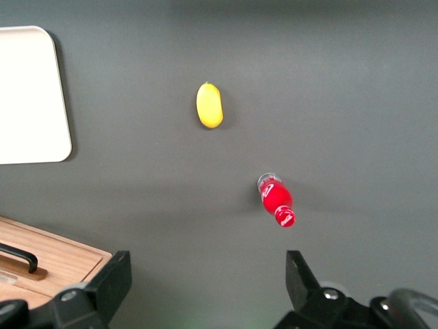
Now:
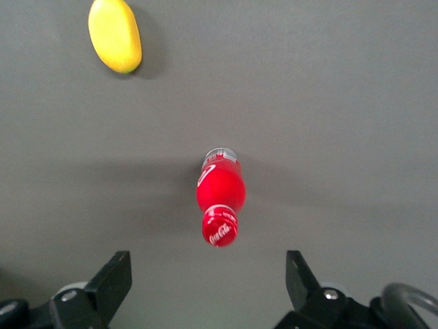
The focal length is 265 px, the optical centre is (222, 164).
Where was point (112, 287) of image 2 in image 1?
on the gripper
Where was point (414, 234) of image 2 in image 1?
[403, 231]
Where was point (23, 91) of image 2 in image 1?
[145, 138]
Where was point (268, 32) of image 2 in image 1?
[300, 101]
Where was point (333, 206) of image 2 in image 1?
[345, 211]
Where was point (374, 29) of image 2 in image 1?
[367, 98]
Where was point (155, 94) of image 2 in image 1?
[228, 139]
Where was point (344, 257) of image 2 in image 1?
[354, 248]
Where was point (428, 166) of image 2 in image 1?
[409, 183]
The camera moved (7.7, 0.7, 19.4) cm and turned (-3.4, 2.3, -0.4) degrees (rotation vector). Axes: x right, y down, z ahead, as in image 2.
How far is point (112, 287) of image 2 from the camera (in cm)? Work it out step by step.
In image 1: it moves with the camera, so can't triangulate
Estimated depth: about 11.8 cm
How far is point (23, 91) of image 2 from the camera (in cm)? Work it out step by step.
In image 1: (145, 138)
Lens distortion: small
Corrected for the turn = (145, 138) rotated by (3.4, -2.3, 0.4) degrees = (133, 121)
Shift in x = 133 - 23 = 110 px
Pixels from centre = 133 - 222 = -89 px
Depth = (focal length * move right - pixels from centre * move ahead) / shift = (265 * 7.7 - (-89) * 19.4) / 110 = (2040.5 - (-1726.6)) / 110 = 3767.1 / 110 = 34.2 cm
